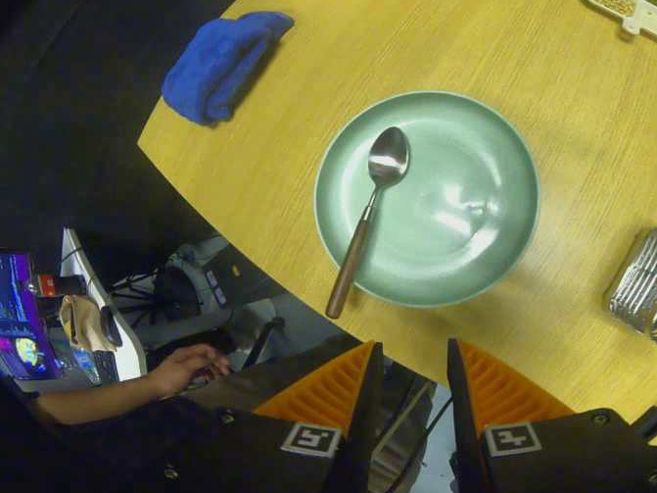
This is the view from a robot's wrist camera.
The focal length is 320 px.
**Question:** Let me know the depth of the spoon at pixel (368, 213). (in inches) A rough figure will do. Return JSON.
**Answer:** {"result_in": 11}

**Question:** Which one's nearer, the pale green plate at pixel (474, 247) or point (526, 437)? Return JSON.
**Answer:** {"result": "point (526, 437)"}

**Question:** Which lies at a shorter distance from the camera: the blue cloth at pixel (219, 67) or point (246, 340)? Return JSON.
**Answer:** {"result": "blue cloth at pixel (219, 67)"}

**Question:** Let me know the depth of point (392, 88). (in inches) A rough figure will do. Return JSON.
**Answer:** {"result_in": 12}

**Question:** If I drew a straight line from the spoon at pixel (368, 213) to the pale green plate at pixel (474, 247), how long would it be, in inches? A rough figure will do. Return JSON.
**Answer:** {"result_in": 4}

